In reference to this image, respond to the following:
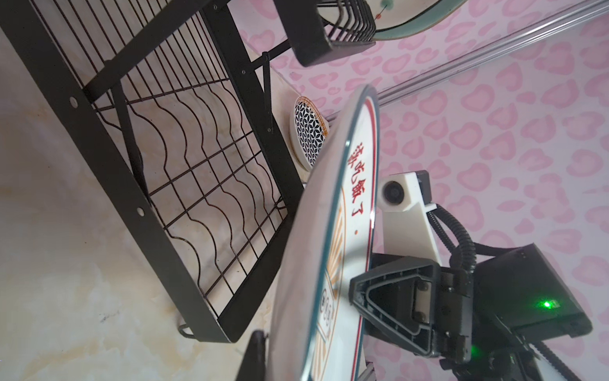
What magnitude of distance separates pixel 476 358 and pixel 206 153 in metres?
0.380

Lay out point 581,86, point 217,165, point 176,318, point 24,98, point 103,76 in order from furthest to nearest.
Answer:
point 581,86
point 217,165
point 176,318
point 24,98
point 103,76

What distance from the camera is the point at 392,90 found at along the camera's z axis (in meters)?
0.864

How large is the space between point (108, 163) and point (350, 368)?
242mm

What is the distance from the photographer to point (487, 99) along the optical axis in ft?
2.525

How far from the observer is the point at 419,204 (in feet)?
0.812

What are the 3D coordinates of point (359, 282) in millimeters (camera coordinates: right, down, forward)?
(36, 59, 184)

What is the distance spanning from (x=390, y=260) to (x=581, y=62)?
2.600ft

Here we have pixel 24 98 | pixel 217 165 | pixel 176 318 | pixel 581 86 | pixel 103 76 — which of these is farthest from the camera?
pixel 581 86

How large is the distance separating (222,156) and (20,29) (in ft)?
0.817

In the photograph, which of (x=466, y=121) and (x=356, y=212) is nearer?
(x=356, y=212)

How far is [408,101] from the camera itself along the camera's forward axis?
2.836ft

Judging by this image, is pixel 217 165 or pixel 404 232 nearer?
pixel 404 232

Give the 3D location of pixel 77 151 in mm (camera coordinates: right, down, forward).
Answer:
(-218, -35, 227)

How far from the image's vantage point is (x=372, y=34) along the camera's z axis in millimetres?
269

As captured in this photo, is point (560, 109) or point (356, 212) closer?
point (356, 212)

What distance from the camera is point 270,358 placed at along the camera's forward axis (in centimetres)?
6.5

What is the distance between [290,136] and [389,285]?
0.441 meters

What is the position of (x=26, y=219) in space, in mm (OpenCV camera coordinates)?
(-225, 22, 185)

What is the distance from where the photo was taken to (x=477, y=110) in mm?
777

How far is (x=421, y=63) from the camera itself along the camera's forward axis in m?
0.792

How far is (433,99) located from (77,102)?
2.853 feet

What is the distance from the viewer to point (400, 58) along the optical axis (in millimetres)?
756
